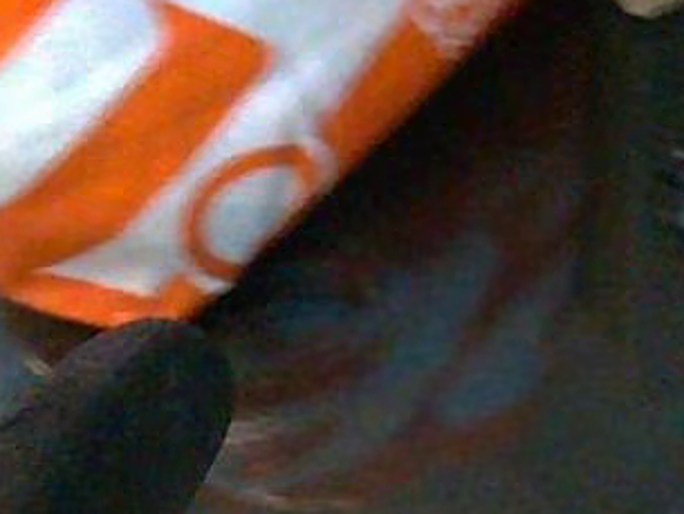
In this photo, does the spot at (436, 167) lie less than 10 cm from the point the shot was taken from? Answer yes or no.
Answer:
no
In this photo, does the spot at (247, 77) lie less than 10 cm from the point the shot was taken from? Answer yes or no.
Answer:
no
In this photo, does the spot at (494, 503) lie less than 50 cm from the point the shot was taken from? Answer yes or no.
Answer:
yes
